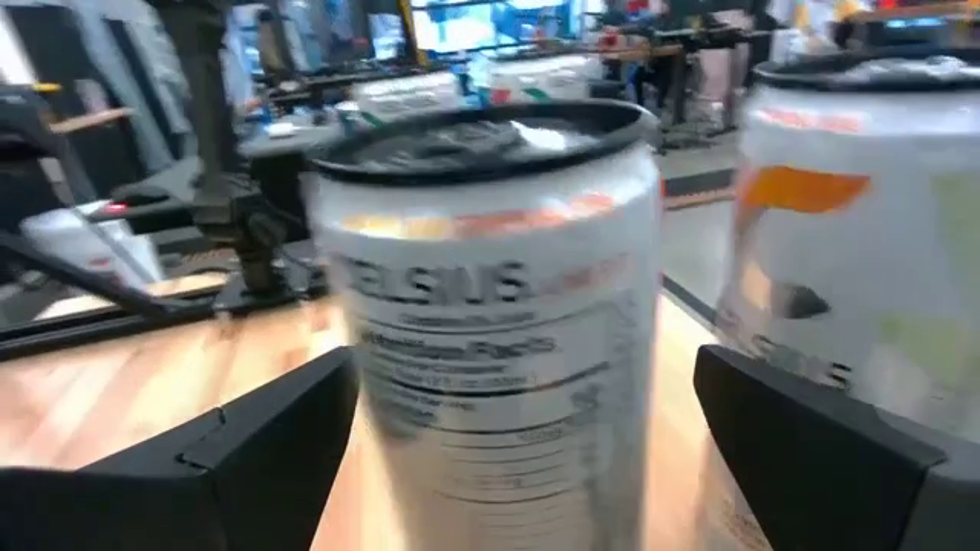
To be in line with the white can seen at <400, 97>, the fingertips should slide 53 millimetres to the left.
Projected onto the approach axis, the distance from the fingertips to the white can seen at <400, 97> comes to 165 millimetres.
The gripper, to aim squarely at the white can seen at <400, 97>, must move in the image up.
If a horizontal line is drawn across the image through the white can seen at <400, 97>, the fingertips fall below it.
